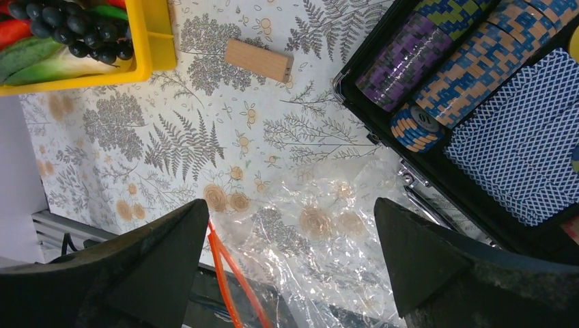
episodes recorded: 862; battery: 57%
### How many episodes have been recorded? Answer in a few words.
862 episodes

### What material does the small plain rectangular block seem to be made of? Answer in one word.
Wood

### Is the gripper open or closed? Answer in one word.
Open

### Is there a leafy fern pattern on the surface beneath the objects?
Yes, there is.

### need distance the table at (x=205, y=137) to the spot at (x=311, y=236)
Answer in millimetres. No need to be exact.
184

### Of the two, the spot at (x=311, y=236) and the spot at pixel (x=516, y=277), which is closest to the camera?
spot at pixel (x=516, y=277)

